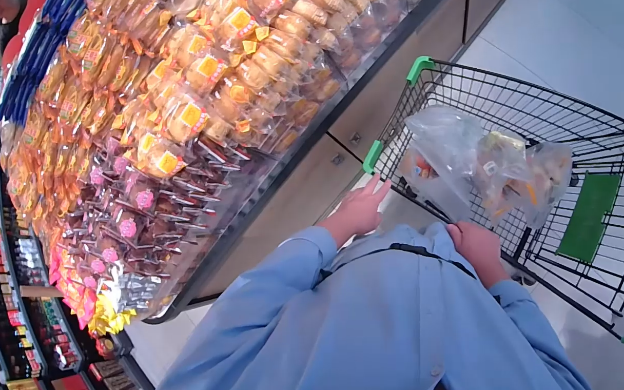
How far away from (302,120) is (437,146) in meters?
0.373

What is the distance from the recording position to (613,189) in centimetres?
56.2

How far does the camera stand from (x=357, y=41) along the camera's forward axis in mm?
787

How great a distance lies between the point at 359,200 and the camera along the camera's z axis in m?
0.671

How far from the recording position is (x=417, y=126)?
750 mm

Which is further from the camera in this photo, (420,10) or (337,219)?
(420,10)

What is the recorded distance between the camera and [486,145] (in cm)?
88.8

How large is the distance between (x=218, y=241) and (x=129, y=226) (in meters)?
0.381

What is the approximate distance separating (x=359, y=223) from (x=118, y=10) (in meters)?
0.694

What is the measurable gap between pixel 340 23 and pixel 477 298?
60.7 cm

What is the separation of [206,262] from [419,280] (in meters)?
0.828

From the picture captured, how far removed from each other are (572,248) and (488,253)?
0.377 metres

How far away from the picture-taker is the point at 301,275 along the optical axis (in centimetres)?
45.7

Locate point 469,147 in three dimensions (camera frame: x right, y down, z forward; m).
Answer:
(0.449, -0.132, 0.821)

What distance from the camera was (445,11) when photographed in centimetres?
95.0

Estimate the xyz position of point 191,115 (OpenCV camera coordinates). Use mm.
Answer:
(-237, -149, 571)

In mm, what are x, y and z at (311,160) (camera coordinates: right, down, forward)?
(-1, -110, 1010)

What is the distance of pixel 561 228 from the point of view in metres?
0.750

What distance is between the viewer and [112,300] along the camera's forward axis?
0.755 m
